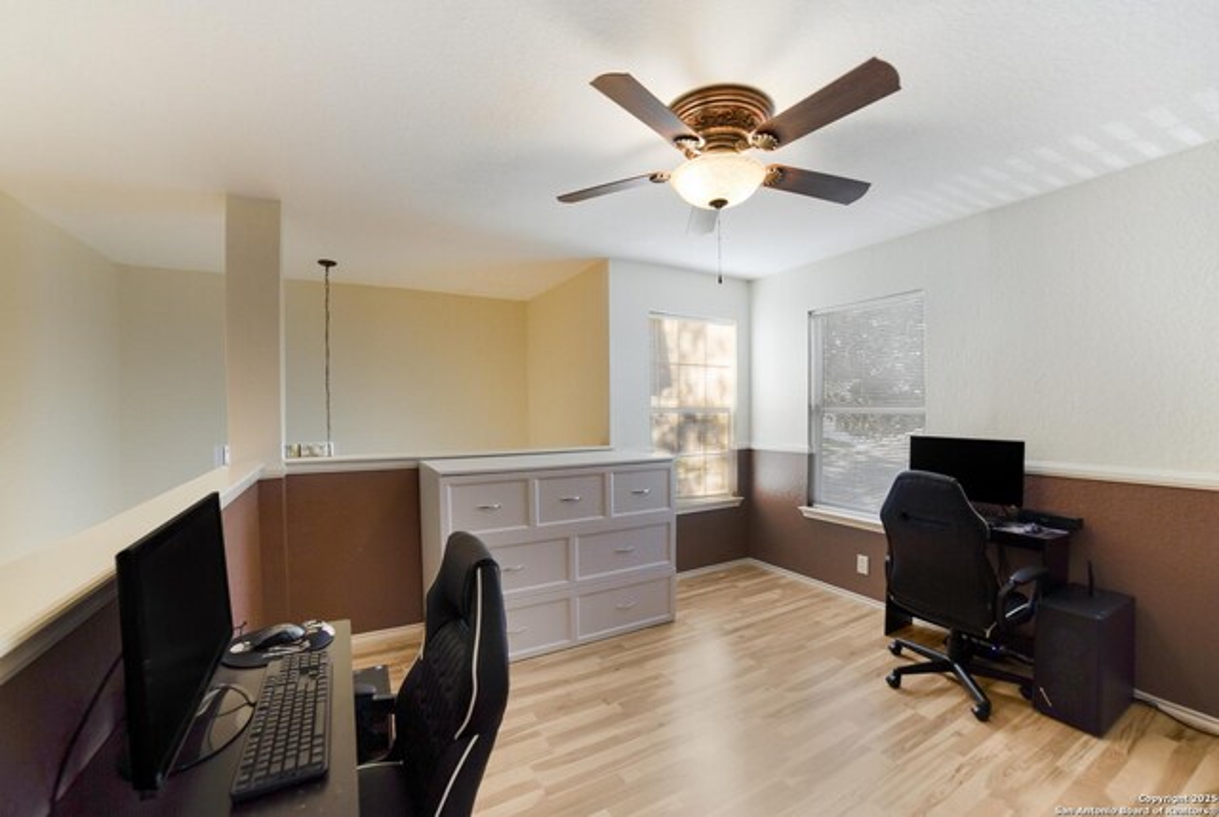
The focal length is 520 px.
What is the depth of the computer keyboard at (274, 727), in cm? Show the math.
Endpoints: (284, 657), (279, 792)
Actual span ≈ 25.6 cm
Apparent span = √((284 - 279)² + (792 - 657)²) = 135 px
Depth = focal length · actual span / apparent span = 520 · 25.6 / 135 = 98.6 cm
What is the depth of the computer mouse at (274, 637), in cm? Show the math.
Endpoints: (252, 643), (304, 632)
Actual span ≈ 14.3 cm
Apparent span = √((304 - 252)² + (643 - 632)²) = 53 px
Depth = focal length · actual span / apparent span = 520 · 14.3 / 53 = 140.3 cm
